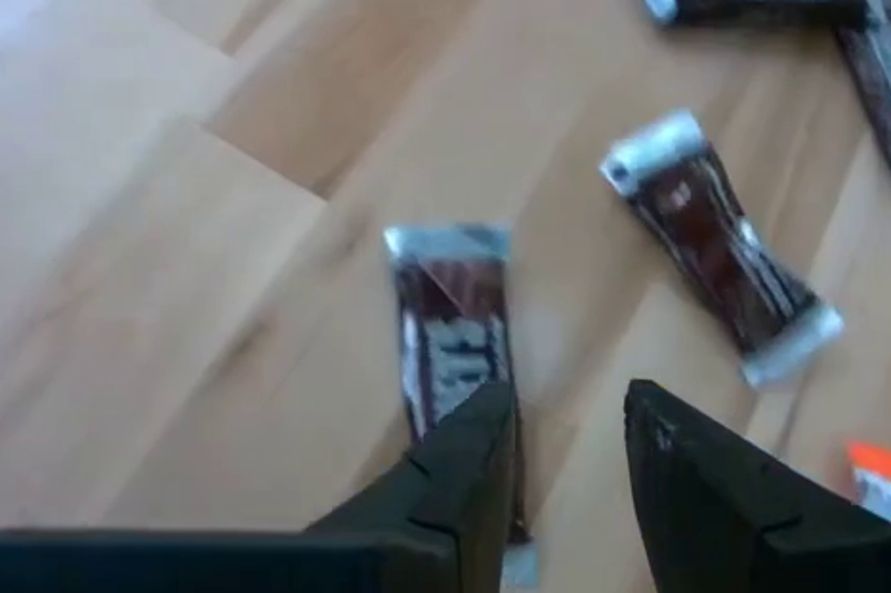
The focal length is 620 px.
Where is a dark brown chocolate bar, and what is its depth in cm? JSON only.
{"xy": [661, 166], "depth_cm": 17.7}
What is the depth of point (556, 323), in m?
0.17
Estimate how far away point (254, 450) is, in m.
0.15
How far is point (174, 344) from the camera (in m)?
0.15
